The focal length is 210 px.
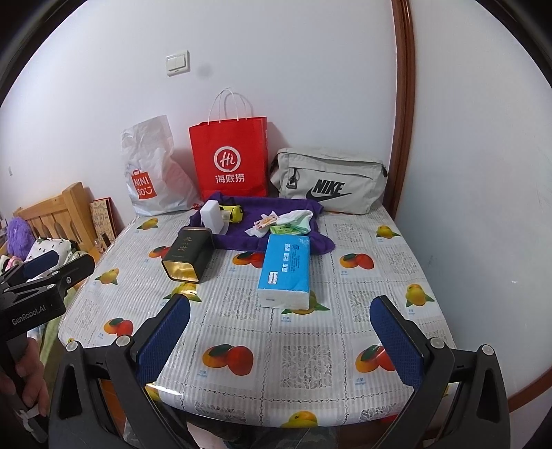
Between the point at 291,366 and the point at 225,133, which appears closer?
the point at 291,366

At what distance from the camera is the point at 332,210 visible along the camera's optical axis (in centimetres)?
64.6

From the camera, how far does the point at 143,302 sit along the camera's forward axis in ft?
1.210

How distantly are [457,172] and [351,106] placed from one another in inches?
16.50

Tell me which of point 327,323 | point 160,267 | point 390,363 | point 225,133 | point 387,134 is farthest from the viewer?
point 387,134

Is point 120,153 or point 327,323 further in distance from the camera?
point 120,153

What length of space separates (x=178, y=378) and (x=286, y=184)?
57.9cm

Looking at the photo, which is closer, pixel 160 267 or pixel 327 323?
pixel 327 323

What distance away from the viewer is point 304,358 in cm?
29.5

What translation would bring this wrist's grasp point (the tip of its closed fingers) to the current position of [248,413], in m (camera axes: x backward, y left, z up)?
(-0.091, 0.047, -0.215)

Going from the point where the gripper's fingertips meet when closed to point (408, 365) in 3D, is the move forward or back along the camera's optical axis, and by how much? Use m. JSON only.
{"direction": "back", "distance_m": 0.066}

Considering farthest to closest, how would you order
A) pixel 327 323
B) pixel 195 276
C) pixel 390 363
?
pixel 195 276, pixel 327 323, pixel 390 363

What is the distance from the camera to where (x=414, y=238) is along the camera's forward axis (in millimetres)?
667

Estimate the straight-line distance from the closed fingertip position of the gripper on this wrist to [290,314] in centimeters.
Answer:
26.0

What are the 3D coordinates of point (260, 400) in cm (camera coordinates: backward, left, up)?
(-23.7, 2.8, -23.7)

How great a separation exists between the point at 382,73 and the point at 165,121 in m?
0.754

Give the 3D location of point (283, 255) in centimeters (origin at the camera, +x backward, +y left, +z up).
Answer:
(-40.8, -0.6, -3.8)

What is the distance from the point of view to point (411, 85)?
50.0cm

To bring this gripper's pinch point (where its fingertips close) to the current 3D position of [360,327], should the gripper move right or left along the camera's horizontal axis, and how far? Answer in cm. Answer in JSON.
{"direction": "right", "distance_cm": 14.0}

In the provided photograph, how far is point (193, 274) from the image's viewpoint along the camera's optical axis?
0.407 m

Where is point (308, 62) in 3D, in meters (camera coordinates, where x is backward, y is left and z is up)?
(-0.531, -0.095, 0.573)

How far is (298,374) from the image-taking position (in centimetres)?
27.2

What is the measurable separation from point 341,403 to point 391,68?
95.0 centimetres

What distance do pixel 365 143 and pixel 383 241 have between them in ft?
1.304

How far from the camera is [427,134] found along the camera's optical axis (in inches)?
20.38

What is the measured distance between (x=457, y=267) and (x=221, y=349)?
0.608 metres

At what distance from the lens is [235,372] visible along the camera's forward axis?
27.3 centimetres
